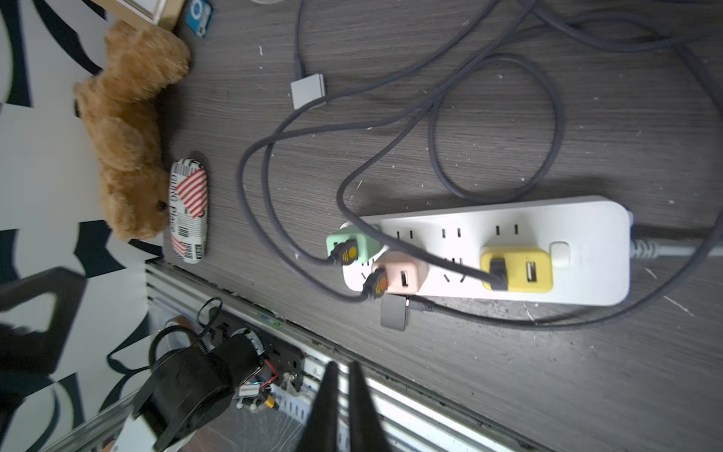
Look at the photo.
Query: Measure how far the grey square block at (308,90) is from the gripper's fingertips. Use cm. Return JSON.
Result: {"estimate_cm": 27.2}
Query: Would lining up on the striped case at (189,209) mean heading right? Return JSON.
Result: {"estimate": false}
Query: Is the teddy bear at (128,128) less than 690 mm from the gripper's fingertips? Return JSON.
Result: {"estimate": true}
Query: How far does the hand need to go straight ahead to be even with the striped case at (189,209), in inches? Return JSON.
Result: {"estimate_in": 12.0}
